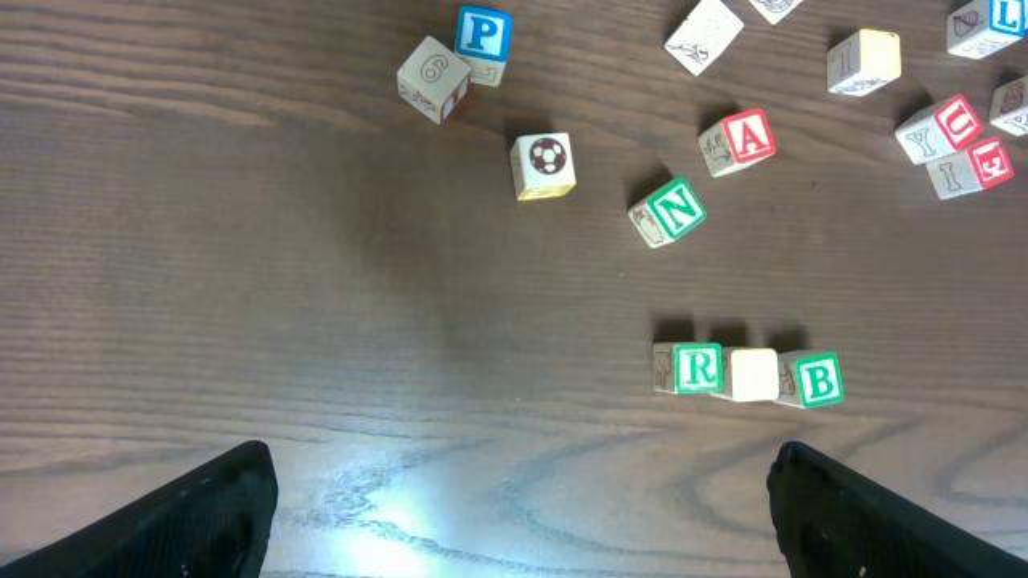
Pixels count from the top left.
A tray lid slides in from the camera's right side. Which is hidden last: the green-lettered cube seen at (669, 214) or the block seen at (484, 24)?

the block

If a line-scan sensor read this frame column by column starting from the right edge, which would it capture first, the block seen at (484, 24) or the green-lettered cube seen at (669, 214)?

the green-lettered cube

